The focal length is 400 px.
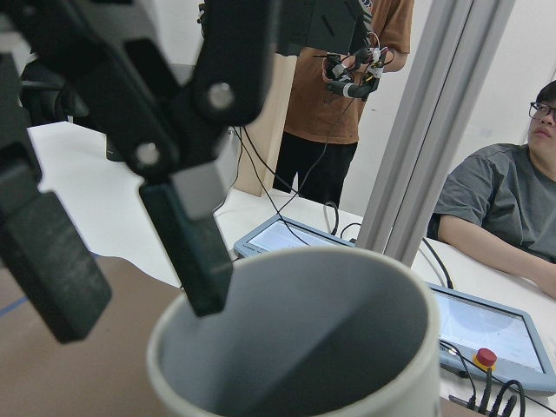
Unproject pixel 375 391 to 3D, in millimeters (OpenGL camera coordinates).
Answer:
(38, -72, -157)

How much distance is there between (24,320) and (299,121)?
113.5 centimetres

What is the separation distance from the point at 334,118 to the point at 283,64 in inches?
17.07

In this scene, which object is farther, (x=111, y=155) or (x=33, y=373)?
(x=111, y=155)

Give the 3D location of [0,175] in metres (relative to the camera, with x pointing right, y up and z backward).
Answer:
(-0.065, 0.008, -0.094)

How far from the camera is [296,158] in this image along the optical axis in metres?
1.51

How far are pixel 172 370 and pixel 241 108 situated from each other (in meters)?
0.08

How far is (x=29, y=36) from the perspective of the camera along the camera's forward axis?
0.08 meters

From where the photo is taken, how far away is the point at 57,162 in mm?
1130

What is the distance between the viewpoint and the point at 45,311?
10.5 centimetres

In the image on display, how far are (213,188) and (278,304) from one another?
6.9 centimetres

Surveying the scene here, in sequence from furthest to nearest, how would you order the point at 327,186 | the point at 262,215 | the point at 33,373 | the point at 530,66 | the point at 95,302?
1. the point at 530,66
2. the point at 327,186
3. the point at 262,215
4. the point at 33,373
5. the point at 95,302

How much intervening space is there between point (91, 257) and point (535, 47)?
2.33 m

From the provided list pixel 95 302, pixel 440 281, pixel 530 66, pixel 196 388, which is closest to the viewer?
pixel 95 302

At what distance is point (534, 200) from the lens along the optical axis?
3.838 feet

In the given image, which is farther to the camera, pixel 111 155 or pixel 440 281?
pixel 111 155

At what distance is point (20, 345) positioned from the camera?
1.463 feet

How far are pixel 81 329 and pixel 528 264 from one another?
1104 mm

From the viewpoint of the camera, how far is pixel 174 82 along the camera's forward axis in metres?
0.11

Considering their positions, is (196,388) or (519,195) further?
(519,195)

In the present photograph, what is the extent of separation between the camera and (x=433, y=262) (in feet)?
3.31

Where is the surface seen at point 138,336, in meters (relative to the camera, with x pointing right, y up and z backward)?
(-0.171, -0.158, -0.489)

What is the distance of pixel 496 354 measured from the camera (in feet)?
2.28
